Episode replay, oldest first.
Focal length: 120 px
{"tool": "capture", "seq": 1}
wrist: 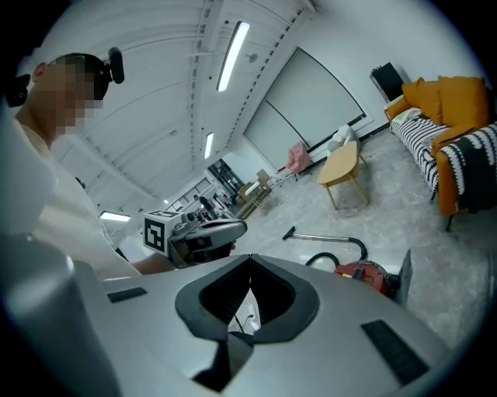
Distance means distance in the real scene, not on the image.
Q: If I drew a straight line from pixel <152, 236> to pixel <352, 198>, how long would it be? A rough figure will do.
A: 1.8m
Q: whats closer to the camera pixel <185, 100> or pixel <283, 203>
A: Pixel <185, 100>
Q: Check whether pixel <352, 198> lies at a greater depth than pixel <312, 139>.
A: No
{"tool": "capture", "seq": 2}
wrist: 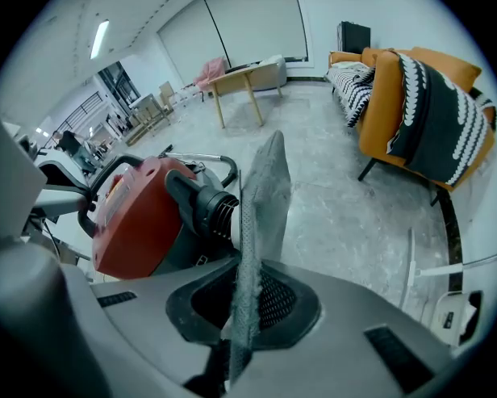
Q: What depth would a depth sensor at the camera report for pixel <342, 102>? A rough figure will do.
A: 0.5m
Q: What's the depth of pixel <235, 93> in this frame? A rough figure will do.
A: 2.1m
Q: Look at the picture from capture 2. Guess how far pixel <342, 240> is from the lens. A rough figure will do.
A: 0.4m
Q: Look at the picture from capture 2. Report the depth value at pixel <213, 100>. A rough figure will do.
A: 2.1m
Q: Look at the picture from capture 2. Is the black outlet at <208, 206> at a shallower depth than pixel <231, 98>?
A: Yes
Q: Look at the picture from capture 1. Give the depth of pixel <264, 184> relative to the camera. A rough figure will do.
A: 5.0m
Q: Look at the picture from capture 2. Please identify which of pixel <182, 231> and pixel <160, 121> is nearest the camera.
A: Pixel <182, 231>
